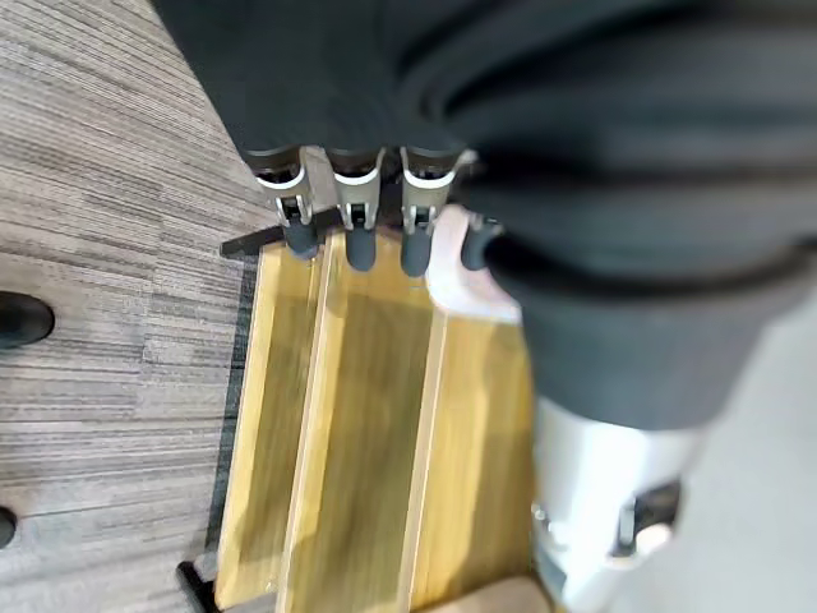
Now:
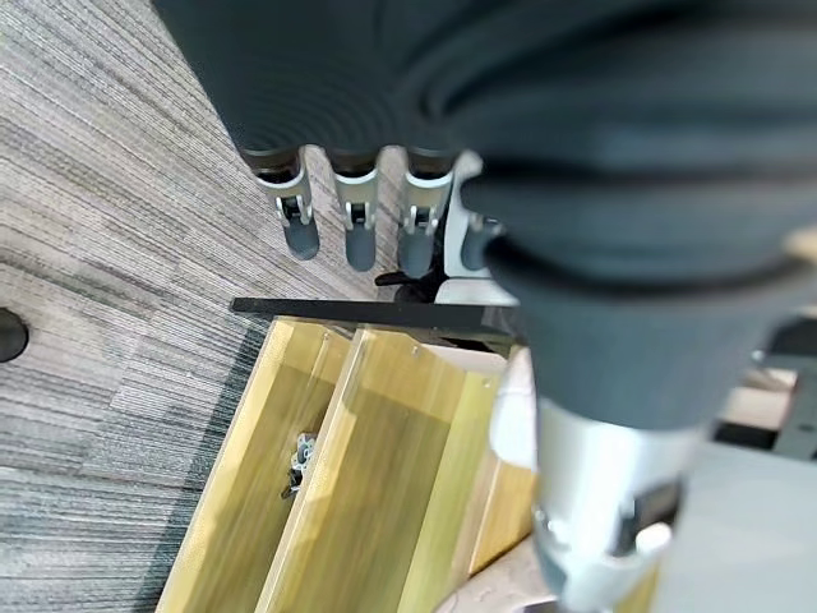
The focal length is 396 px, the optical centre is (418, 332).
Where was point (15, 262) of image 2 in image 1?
[23, 251]
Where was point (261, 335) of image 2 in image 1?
[253, 272]
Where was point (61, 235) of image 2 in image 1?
[53, 218]
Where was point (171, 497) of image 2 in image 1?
[217, 426]
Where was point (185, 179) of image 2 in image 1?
[144, 138]
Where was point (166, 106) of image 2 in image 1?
[105, 70]
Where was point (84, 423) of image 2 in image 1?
[125, 376]
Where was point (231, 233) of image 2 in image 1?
[202, 180]
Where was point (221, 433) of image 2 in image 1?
[243, 366]
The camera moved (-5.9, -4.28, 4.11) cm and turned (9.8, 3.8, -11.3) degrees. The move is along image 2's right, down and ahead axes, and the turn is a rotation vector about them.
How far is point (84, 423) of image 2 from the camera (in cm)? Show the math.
Match in image 1: (125, 376)
Lens distortion: small
Without the rotation = (125, 376) rotated by (-9.8, -3.8, 11.3) degrees = (65, 384)
Parallax in y = 384 - 423 = -39 px
Pixels from centre = 384 - 332 = 52 px
Depth = (focal length * move down - pixels from centre * move ahead) / parallax = (396 * (-4.28) - 52 * 4.11) / (-39) = (-1694.88 - 213.72) / (-39) = -1908.6 / (-39) = 48.9 cm
